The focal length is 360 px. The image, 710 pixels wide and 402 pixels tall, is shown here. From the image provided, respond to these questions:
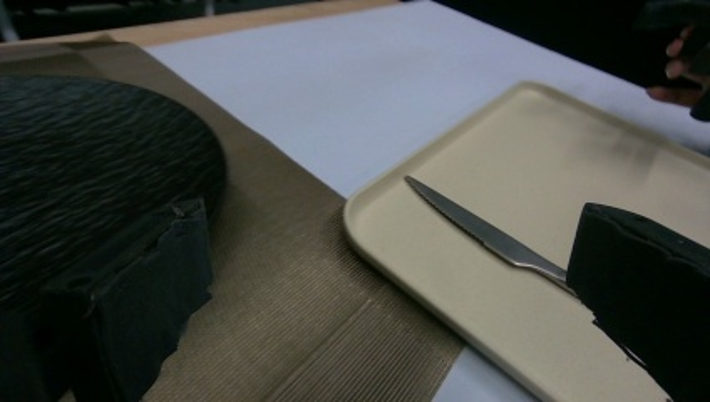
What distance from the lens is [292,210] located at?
0.770ft

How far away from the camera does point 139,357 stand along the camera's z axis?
2.36 inches

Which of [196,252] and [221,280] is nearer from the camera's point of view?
[196,252]

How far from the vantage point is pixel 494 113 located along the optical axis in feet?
1.26

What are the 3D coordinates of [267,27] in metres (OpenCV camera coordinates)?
(-0.109, -0.215, 0.447)

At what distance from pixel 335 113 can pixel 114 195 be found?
0.19m

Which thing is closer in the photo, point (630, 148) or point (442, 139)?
point (442, 139)

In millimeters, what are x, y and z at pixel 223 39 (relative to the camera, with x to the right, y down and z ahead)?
(-145, -179, 399)

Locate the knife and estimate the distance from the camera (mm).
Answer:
(486,233), 245 mm

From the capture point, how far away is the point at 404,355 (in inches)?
6.98

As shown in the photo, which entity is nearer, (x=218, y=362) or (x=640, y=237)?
(x=640, y=237)

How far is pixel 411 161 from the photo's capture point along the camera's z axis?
0.907 feet

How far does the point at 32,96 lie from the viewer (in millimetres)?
235

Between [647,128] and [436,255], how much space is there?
397 millimetres

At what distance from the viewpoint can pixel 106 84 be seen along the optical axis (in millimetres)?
255

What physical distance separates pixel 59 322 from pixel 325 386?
0.428 ft

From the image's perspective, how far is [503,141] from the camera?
0.35 meters

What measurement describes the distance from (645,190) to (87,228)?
1.421 feet
